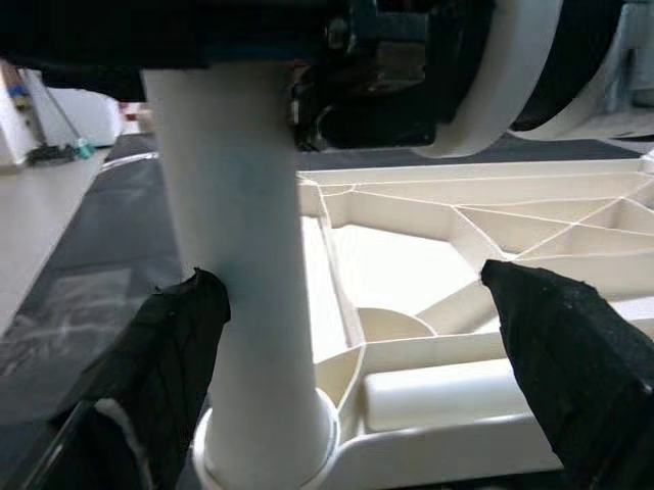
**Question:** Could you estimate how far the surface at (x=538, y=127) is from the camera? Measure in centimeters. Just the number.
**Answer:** 10.8

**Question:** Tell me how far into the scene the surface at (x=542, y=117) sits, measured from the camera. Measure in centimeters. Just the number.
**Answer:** 10.4

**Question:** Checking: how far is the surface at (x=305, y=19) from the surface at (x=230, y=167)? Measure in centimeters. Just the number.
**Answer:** 3.7

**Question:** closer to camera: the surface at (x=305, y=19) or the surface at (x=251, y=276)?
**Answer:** surface at (x=305, y=19)

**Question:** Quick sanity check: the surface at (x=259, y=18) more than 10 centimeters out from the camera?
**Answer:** no

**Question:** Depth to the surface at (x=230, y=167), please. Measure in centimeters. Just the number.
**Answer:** 9.1

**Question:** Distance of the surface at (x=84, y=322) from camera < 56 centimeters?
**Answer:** yes

